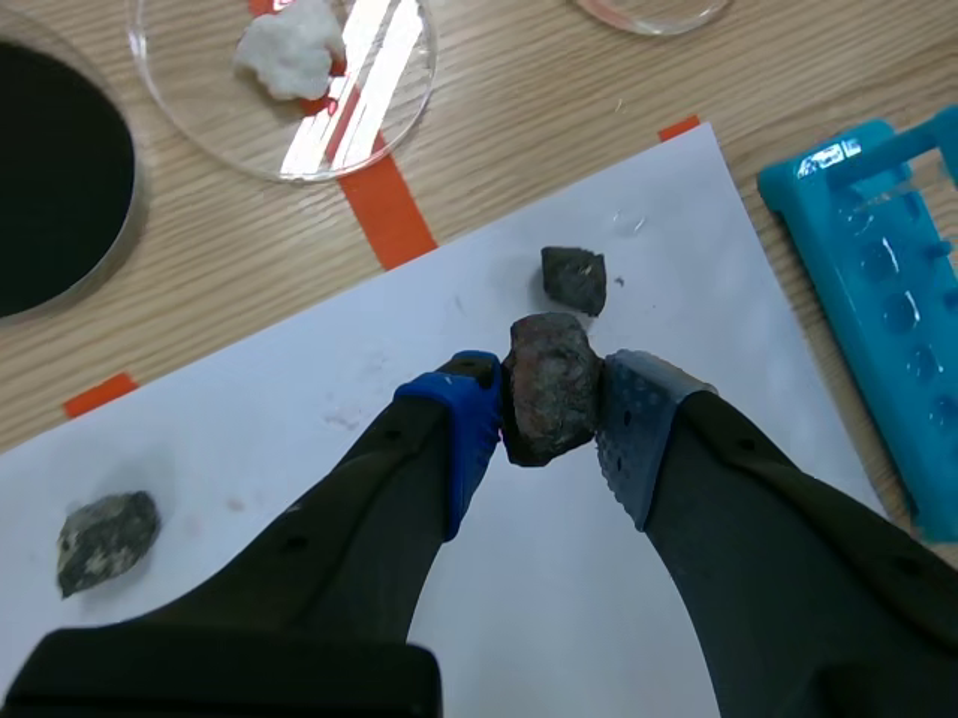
I need to know which is nearer the camera, the white paper or the brownish mineral at column 548, row 403. Tell me briefly.
The brownish mineral, it seems.
the brownish mineral at column 548, row 403, width
Tell me briefly.
Approximately 23 mm.
Please estimate the real-world length of the brownish mineral at column 548, row 403, taking its longest visible dimension. Tell me briefly.
Probably 35 mm.
closer one? the grey mineral at column 104, row 542 / the small dark mineral at column 572, row 278
Answer in a sentence.
The grey mineral is closest.
